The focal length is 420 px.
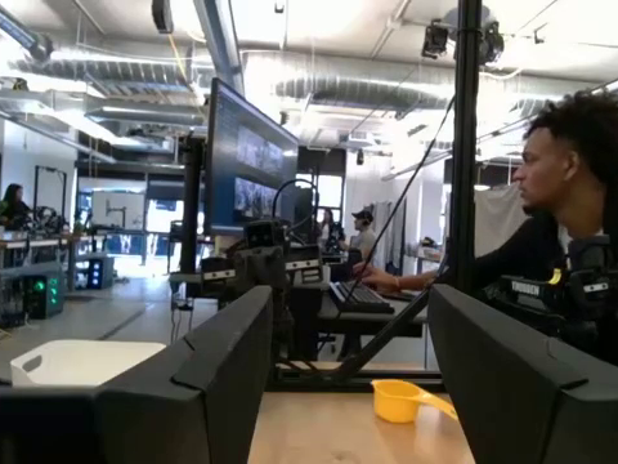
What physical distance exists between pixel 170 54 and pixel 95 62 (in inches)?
27.17

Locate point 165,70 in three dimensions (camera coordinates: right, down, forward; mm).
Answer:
(-1377, -1550, 4016)

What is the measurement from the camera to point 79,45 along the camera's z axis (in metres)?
3.879

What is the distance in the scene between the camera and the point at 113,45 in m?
3.928

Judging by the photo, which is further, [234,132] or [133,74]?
[133,74]

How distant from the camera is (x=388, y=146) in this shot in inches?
213.93

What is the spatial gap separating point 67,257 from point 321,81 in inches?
143.59

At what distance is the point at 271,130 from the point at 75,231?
15.056 ft

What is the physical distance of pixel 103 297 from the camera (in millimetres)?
5224

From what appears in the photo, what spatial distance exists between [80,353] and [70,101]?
493.1 centimetres

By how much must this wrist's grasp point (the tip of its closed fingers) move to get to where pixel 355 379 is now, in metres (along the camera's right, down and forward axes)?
(0.078, 0.261, 0.682)

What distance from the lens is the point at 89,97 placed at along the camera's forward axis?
15.636ft

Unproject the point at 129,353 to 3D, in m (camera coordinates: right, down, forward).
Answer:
(-0.304, 0.206, 0.705)

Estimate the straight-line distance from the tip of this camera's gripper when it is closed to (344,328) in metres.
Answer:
1.111

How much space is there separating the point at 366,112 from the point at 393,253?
5.820ft

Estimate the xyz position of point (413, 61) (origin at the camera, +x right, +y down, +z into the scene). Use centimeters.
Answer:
(104.4, -169.5, 413.5)

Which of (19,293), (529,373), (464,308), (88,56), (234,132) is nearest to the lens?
(529,373)

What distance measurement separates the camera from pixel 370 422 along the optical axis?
0.644 metres

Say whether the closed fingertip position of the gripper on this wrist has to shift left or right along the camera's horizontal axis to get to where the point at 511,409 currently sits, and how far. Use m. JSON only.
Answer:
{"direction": "right", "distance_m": 0.022}

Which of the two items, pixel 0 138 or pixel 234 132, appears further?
pixel 0 138

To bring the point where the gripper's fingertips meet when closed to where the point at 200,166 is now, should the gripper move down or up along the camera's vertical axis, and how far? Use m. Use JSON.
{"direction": "up", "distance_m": 0.204}

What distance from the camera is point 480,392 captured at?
7.8 cm

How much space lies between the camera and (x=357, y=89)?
418.9cm

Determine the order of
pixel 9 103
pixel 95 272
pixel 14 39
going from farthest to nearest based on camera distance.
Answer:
pixel 95 272 → pixel 9 103 → pixel 14 39

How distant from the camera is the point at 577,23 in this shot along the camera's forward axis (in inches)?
133.17

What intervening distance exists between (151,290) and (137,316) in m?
1.066

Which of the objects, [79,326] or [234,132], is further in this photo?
[79,326]
